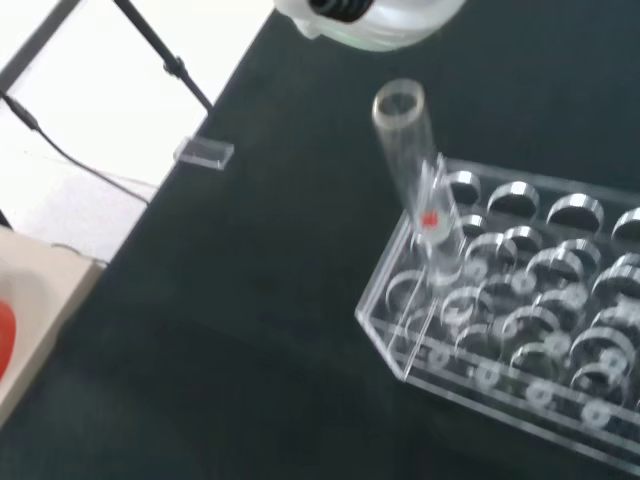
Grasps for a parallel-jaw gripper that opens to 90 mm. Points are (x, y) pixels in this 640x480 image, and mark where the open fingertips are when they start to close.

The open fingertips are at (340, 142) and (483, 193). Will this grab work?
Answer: Yes

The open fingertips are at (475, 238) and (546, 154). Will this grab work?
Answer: No

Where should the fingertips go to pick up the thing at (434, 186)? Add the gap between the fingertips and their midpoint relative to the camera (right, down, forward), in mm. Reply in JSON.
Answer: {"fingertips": [[356, 169], [454, 190]], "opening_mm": 40, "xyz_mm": [30, -23, 228]}

